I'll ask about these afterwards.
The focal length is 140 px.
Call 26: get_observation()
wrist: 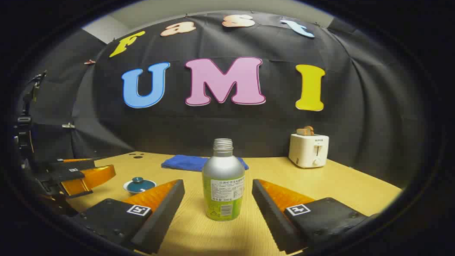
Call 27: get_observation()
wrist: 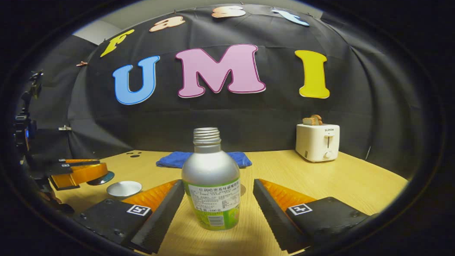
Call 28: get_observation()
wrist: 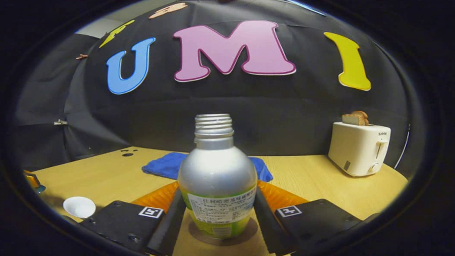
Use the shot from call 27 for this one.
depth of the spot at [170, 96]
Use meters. 0.595 m.
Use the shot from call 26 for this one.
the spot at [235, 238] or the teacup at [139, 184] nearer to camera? The spot at [235, 238].
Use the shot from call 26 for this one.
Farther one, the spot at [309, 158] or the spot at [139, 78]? The spot at [139, 78].
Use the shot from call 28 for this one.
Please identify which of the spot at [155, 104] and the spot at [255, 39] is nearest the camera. The spot at [255, 39].
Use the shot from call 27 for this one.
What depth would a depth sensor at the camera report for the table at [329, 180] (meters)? 0.281 m.
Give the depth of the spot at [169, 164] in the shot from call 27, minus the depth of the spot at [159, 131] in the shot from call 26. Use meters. -0.233 m.
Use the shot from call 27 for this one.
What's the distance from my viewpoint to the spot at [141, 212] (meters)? 0.061 m.
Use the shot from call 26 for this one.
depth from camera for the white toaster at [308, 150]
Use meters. 0.481 m.
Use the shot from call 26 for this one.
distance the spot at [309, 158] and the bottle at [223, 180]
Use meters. 0.443 m.
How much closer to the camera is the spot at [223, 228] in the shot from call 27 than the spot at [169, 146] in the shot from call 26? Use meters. 0.561 m.
